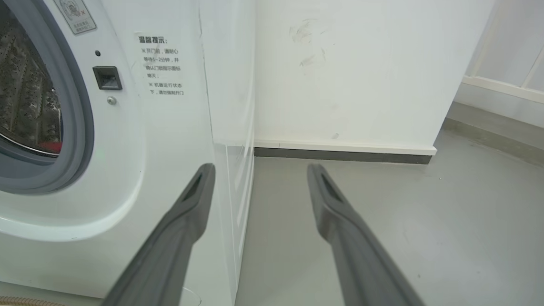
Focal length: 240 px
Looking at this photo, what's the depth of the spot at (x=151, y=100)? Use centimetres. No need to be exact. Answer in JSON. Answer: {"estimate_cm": 20}
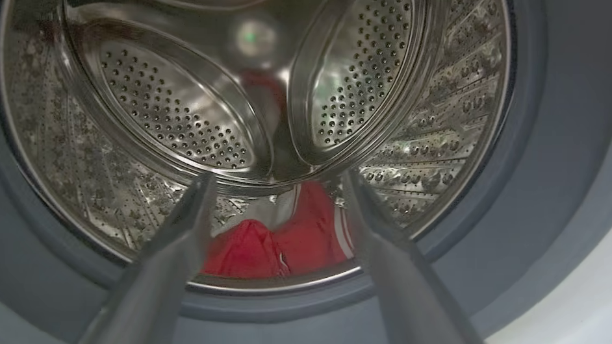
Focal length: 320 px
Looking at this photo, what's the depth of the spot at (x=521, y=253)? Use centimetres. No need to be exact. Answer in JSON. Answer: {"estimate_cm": 20}
